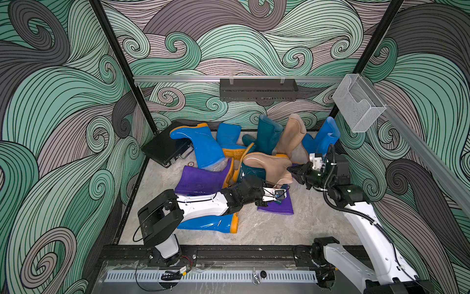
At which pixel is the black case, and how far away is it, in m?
(166, 150), 1.081 m
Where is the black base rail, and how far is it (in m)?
(249, 254), 0.765 m
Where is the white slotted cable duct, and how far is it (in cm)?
(110, 276), 70.7 cm
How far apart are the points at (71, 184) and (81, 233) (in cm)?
19.8
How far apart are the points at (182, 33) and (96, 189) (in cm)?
77.9
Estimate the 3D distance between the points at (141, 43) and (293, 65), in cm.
76.3
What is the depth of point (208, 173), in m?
1.008
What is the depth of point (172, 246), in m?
0.592
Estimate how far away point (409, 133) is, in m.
0.652
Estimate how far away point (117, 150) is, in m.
0.882
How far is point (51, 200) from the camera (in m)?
0.559
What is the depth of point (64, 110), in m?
0.601
